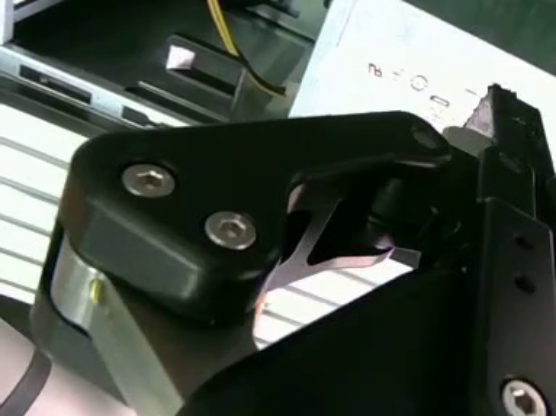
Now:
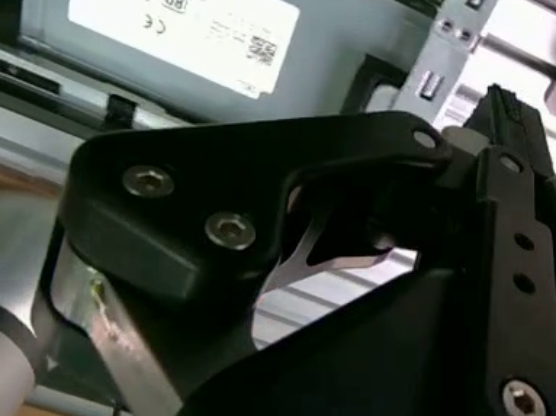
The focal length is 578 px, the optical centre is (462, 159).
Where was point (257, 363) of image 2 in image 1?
on the gripper
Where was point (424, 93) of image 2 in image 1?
out of view
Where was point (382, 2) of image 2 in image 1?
out of view
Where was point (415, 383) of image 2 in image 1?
on the gripper
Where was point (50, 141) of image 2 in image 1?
hidden
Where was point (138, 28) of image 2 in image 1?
hidden
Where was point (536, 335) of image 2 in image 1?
on the gripper
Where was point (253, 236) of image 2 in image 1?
on the gripper
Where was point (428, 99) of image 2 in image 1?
out of view
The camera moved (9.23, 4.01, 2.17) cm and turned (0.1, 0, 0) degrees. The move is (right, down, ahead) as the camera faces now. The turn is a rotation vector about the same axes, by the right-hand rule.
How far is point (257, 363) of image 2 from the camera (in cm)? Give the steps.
Match in image 1: it moves with the camera, so can't triangulate
Estimated depth ~ 6.5 cm
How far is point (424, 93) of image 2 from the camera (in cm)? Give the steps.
Match in image 1: out of view, so can't triangulate
Estimated depth ~ 20.7 cm
